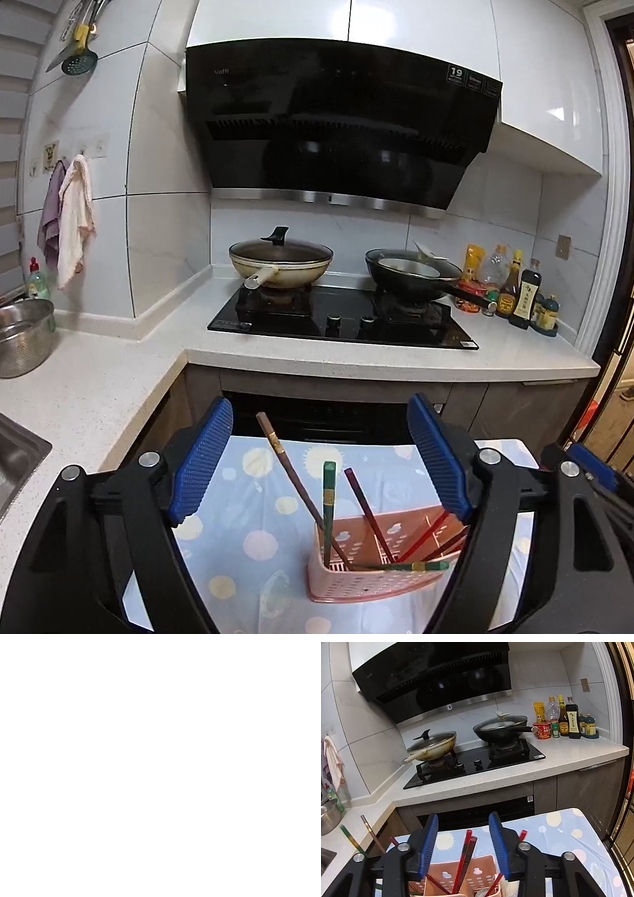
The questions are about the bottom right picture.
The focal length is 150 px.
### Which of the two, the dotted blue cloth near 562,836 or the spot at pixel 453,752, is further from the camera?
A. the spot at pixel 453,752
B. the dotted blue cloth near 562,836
A.

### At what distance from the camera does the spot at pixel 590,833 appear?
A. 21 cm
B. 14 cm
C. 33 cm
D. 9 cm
C.

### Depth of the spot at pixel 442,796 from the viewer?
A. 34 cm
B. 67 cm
B.

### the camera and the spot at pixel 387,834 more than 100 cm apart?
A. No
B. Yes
A.

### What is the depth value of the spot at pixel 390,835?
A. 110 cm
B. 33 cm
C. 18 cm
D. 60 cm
D.

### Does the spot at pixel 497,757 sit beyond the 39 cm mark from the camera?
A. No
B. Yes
B.

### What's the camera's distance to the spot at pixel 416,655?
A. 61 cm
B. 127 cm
A.

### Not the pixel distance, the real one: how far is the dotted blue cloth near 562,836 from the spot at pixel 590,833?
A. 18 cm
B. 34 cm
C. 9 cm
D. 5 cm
C.

